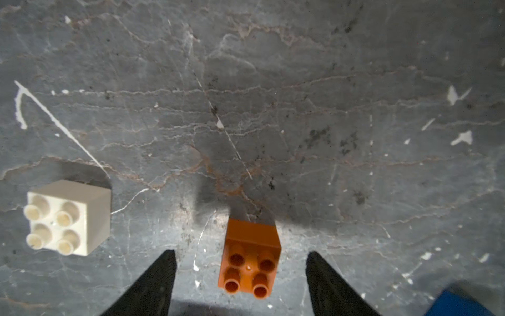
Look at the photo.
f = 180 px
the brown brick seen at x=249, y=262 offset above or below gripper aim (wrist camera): down by 0.4 centimeters
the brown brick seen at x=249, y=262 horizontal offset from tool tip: right by 0.3 centimeters
